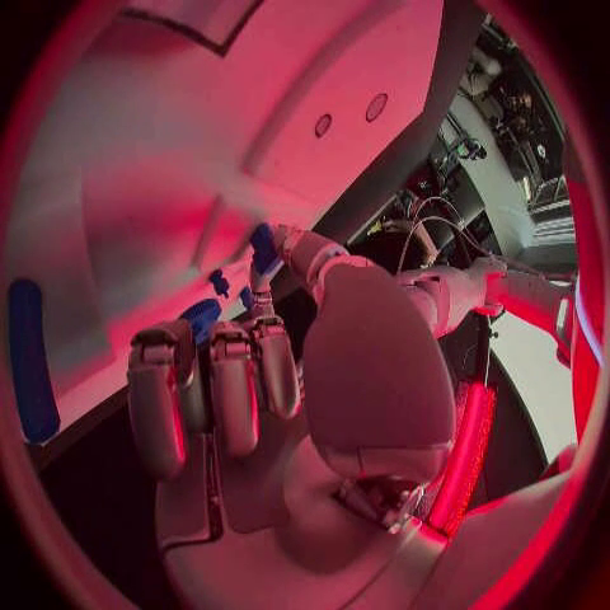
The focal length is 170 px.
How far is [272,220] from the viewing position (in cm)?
13.3

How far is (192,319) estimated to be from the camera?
0.14 meters

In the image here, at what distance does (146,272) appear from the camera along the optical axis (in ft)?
0.24

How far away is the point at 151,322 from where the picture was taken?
110mm

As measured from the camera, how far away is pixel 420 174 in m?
0.41
